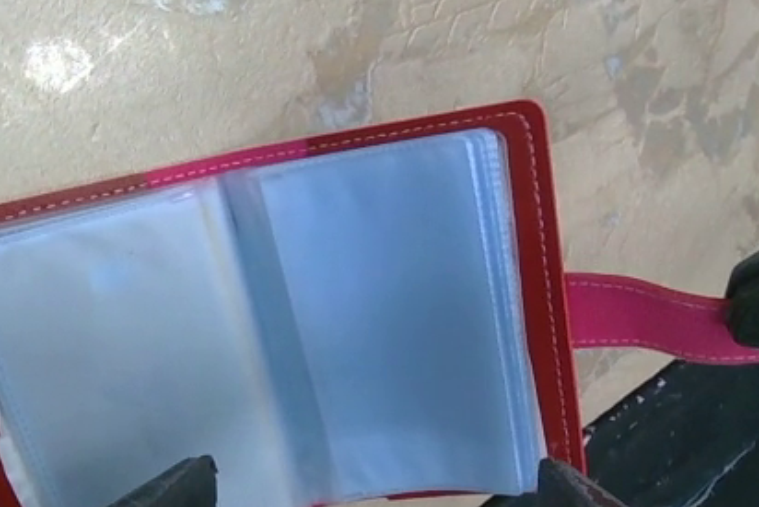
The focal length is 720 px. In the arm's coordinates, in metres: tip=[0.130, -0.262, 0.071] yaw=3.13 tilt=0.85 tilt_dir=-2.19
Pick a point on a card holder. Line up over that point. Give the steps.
Card holder: pixel (301, 321)
Where the gripper would land: (271, 417)
Offset right in the picture: about 0.008 m
Offset up in the picture: about 0.025 m
Picture right, in the arm's axes = (cos(yaw), sin(yaw)) = (cos(3.13), sin(3.13)) = (-1.000, 0.012)
Picture up, in the arm's axes = (-sin(yaw), cos(yaw)) = (-0.012, -1.000)
Move = offset right * picture right + offset up * picture up = 0.008 * (-1.000, 0.012) + 0.025 * (-0.012, -1.000) = (-0.008, -0.025) m
New position = tip + move = (0.130, -0.262) + (-0.008, -0.025) = (0.122, -0.287) m
Length of the move = sqrt((-0.008)^2 + (-0.025)^2) = 0.026 m
Lined up to begin with (within 0.02 m)? 0.026 >= 0.02, so no
